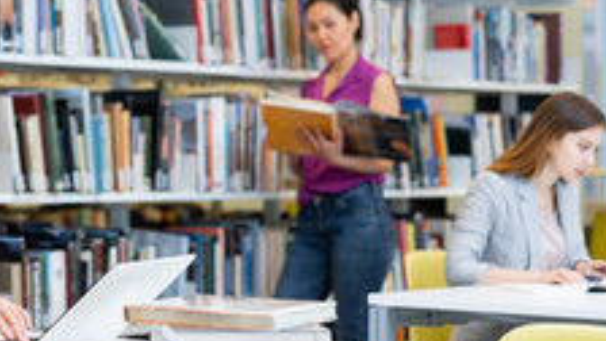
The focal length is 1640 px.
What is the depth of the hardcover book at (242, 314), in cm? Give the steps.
Edges: (122, 308), (336, 316)
Actual size ≈ 32.1 cm
Size in the image = sqrt((336 - 122)^2 + (316 - 308)^2) = 214 px
Distance from the camera = focal length * actual size / size in the image = 1640 * 32.1 / 214 = 246.0 cm
